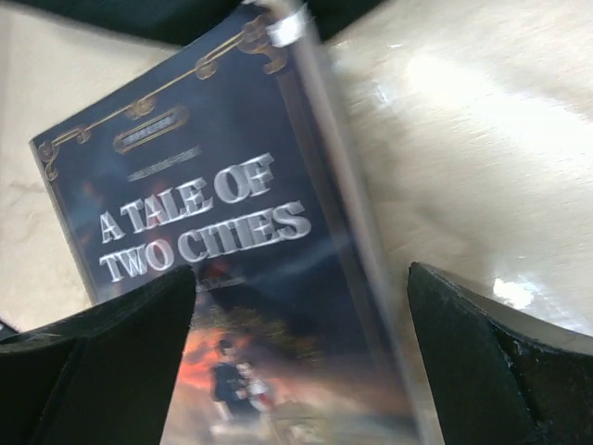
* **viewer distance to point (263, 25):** 12cm.
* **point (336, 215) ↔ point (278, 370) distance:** 7cm.
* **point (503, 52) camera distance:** 12cm.
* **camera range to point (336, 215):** 13cm.
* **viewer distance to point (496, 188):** 13cm.
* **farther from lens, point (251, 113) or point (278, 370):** Point (278, 370).
